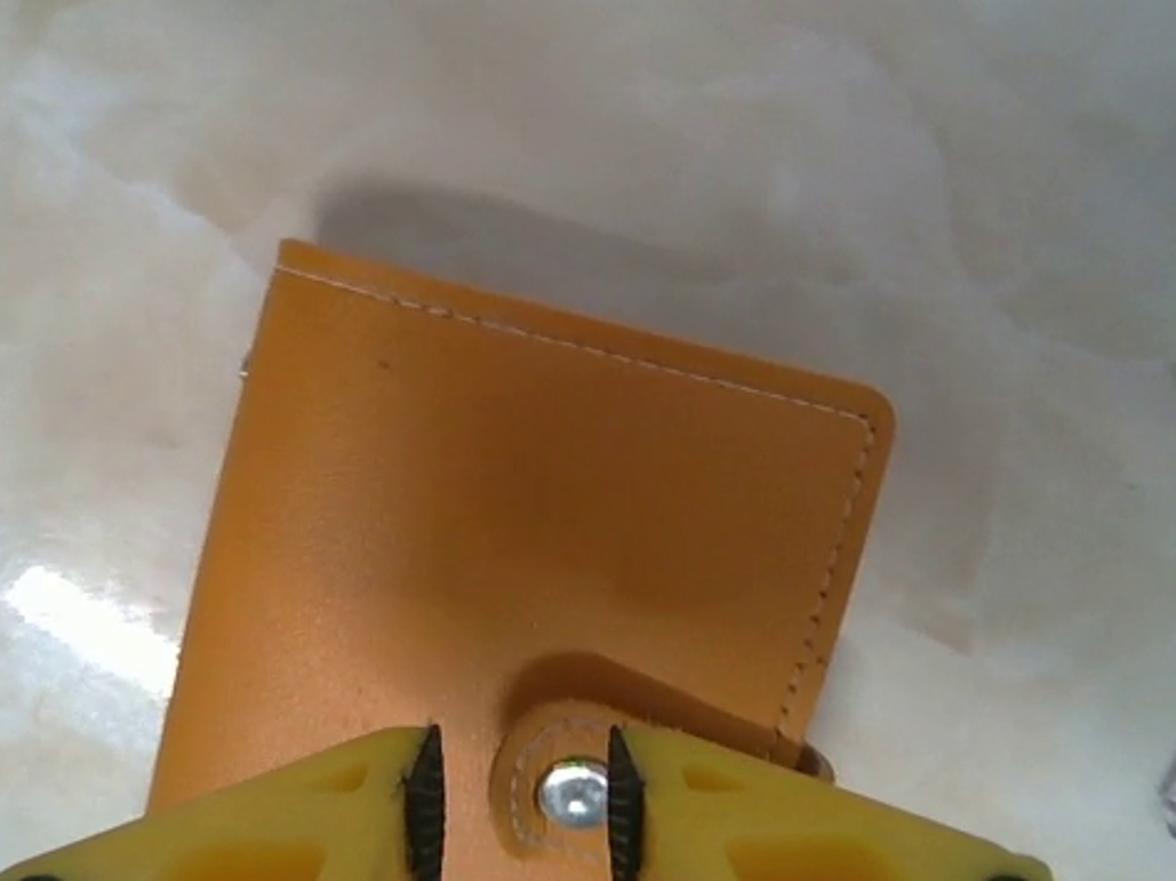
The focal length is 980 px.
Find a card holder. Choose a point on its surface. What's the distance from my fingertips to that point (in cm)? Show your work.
Where the fingertips would meet: at (527, 774), depth ≈ 9.3 cm
Card holder: at (517, 524), depth ≈ 11.0 cm
Forward = object depth − fingertip depth = 11.0 − 9.3 = 1.7 cm
Right of the fingertips ≈ -0.1 cm
Down from the fingertips ≈ -2.2 cm
Distance = √(forward² + right² + down²) = √(1.7² + (-0.1)² + (-2.2)²) = 2.8 cm
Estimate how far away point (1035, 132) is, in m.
0.118
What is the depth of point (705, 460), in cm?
10.9
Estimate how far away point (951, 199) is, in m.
0.120
